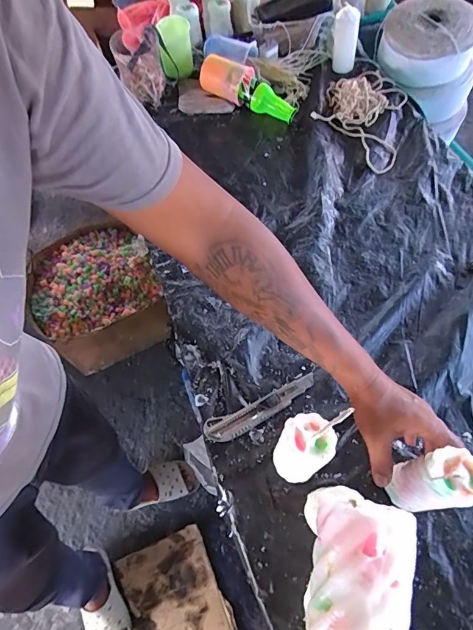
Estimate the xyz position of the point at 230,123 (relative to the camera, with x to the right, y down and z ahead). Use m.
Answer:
(-0.013, -0.393, 0.809)

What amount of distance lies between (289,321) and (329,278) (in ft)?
0.83

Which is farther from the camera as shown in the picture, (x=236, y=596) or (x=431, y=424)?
(x=236, y=596)

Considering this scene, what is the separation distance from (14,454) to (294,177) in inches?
24.48

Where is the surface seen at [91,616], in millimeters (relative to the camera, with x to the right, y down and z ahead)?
(-361, 753, 983)

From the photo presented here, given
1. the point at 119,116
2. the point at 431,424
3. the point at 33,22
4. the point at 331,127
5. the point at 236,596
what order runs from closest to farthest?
1. the point at 33,22
2. the point at 119,116
3. the point at 431,424
4. the point at 331,127
5. the point at 236,596

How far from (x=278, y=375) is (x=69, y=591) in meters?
0.78

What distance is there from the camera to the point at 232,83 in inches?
30.83

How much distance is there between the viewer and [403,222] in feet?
2.19

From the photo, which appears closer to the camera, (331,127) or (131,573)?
(331,127)

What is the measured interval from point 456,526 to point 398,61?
885 millimetres

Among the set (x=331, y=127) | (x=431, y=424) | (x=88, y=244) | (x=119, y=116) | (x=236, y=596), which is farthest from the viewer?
(x=88, y=244)

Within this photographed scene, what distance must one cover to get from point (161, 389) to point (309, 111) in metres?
0.90

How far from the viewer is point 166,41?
824 mm

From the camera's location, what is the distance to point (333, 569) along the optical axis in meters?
0.21

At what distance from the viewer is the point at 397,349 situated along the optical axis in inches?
22.42

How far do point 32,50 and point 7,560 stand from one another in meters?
0.64

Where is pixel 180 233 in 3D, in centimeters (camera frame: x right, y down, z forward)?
(-5.0, -7.2, 34.7)

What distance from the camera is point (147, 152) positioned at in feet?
0.94

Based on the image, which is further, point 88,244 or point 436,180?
point 88,244

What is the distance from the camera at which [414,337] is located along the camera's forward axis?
0.57m

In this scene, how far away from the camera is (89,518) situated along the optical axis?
44.98 inches

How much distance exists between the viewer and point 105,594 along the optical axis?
99.7 cm
